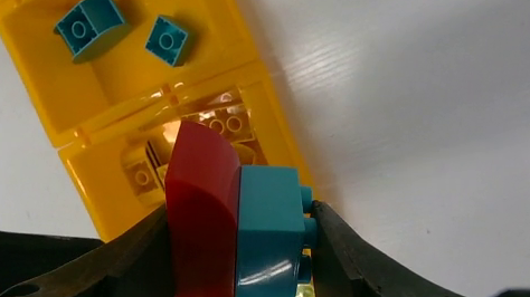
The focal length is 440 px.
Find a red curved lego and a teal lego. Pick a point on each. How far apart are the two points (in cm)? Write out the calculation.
Red curved lego: pixel (199, 227), depth ~ 12.0 cm
Teal lego: pixel (267, 232), depth ~ 12.2 cm
Gap in the image plane ~ 1.9 cm
Depth gap = 12.2 - 12.0 = 0.2 cm
Straight-line distance = sqrt(gap in the image plane**2 + depth gap**2) = sqrt(1.9**2 + 0.2**2) = 1.9 cm
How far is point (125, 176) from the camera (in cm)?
40.9
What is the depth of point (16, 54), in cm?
34.9
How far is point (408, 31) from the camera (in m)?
0.33
